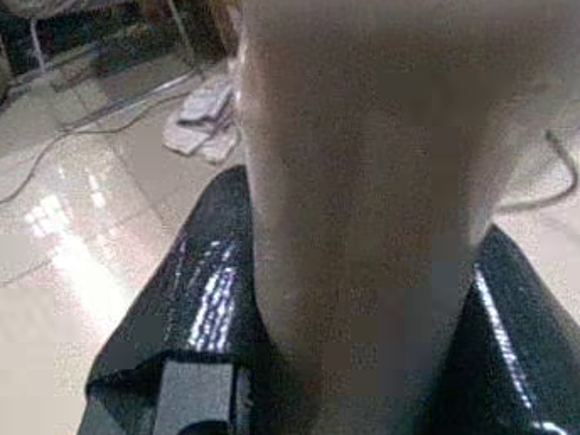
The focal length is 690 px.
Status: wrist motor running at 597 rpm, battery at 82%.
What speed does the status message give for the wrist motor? The wrist motor is running at 597 rpm.
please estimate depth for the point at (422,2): Around 6.2 cm.
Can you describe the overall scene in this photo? A large, blurry, pale brownish object fills the middle of the view, with glossy black gripper parts on either side of it. Behind them is a shiny, light-coloured tiled floor with a crumpled white cloth and a thin cable lying on it.
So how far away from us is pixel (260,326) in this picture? Around 6.6 cm.
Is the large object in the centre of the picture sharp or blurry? Blurry
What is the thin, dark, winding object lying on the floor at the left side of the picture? Cable
